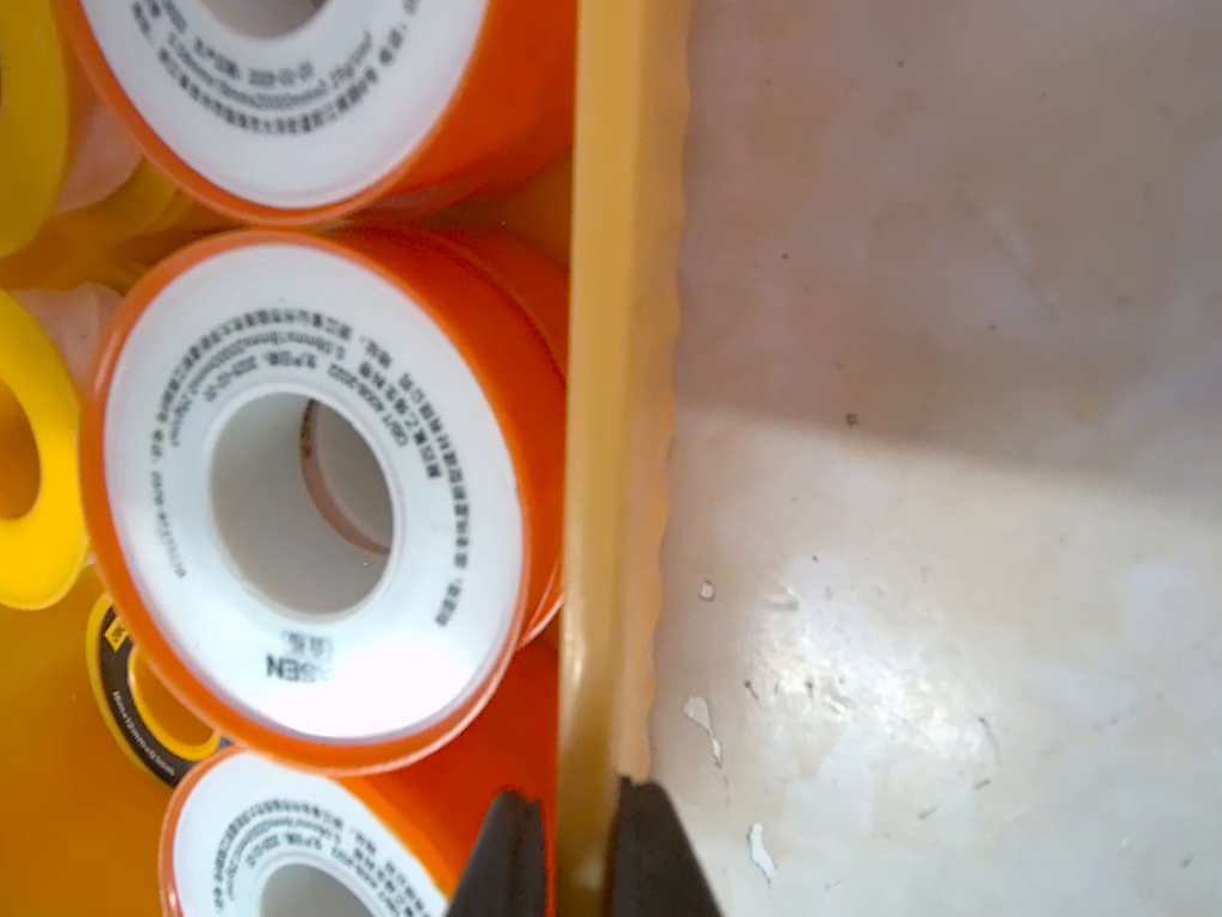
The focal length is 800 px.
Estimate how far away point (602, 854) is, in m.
0.083
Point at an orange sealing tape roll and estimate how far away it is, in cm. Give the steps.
Pixel: (328, 389)
Endpoints: (324, 236), (324, 772)
Size in pixels = 772 − 236 = 536 px
True size ≈ 7.3 cm
Depth = focal length × true size ÷ size in pixels = 800 × 7.3 ÷ 536 = 10.9 cm
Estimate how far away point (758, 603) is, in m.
0.144
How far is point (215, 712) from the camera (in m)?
0.124
